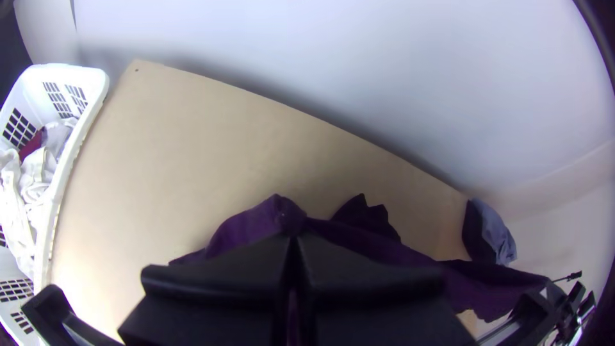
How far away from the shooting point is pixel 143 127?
277 millimetres

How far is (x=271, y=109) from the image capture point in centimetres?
37.9

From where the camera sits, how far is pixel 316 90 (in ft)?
1.582

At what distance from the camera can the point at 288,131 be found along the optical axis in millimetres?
378

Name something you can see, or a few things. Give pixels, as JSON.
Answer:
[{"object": "white laundry basket", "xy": [73, 150]}]

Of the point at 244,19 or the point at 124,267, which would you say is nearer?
the point at 124,267

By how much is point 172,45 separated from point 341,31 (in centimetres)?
38.0

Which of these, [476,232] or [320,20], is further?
[476,232]

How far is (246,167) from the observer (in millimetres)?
327

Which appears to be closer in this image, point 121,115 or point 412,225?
point 121,115

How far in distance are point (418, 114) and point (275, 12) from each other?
1.331 ft

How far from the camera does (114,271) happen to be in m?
0.203

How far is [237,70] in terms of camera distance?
45.7 centimetres

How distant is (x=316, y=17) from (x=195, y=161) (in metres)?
0.321

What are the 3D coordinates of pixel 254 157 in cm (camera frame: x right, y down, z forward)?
(-5.9, -3.0, 33.7)

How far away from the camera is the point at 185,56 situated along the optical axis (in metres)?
0.426

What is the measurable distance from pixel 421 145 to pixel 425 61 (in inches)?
11.62

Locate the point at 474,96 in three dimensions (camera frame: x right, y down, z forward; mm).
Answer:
(434, -192, 365)
